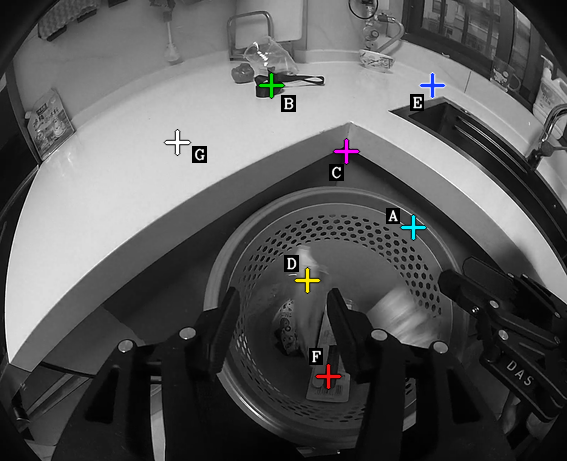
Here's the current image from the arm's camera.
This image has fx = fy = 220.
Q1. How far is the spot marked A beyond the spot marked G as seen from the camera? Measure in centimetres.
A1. 3.1

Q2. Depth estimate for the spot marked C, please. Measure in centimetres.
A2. 27.0

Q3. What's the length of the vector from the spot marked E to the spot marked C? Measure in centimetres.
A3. 58.0

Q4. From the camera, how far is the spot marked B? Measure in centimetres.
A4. 25.7

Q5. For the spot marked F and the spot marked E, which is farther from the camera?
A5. spot marked E

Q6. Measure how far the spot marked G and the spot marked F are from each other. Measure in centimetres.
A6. 33.5

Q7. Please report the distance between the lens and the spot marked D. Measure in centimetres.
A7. 33.4

